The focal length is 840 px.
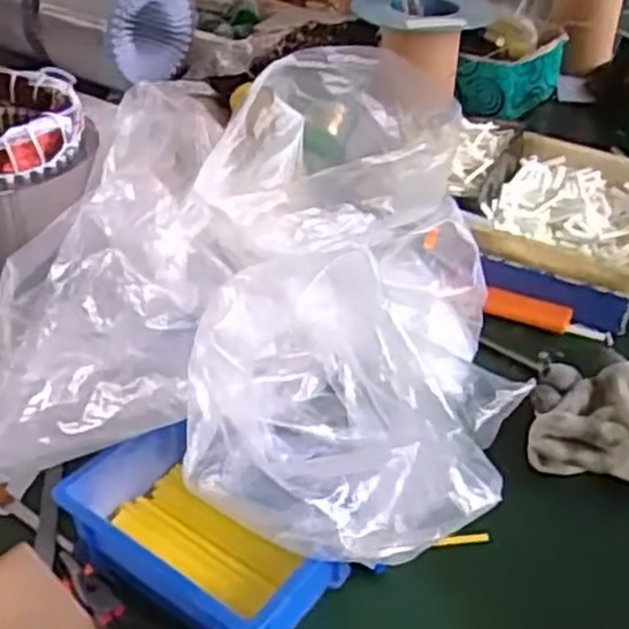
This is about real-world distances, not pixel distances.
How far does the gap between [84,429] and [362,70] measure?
36.4 cm

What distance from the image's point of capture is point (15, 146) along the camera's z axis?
592 mm

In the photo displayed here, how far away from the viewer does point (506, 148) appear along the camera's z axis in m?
0.767

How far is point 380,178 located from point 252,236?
0.318 ft

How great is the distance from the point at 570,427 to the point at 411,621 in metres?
0.161

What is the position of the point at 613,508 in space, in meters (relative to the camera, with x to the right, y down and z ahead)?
(0.191, 0.124, 0.541)

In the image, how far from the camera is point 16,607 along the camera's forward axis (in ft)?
1.495

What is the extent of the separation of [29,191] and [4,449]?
0.745 ft

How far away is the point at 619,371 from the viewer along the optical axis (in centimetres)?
58.7

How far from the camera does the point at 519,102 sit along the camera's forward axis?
1024 mm

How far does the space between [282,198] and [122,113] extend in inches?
7.65

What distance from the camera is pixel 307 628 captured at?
0.473 meters

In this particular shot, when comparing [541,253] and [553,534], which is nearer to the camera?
[553,534]

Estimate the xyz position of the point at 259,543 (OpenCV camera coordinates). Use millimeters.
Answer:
(-32, 134, 499)

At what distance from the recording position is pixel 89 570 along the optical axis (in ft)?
1.593

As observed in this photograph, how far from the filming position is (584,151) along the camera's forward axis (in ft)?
2.636

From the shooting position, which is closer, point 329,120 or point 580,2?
point 329,120

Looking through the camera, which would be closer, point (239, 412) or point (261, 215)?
point (239, 412)

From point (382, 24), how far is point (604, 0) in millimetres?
361

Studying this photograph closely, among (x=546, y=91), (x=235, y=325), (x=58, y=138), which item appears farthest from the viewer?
(x=546, y=91)

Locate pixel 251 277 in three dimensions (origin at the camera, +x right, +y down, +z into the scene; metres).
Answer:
(-0.034, -0.020, 0.453)

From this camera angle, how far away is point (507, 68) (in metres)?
0.980

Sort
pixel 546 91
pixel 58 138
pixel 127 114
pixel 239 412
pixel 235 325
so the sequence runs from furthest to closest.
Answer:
1. pixel 546 91
2. pixel 127 114
3. pixel 58 138
4. pixel 239 412
5. pixel 235 325
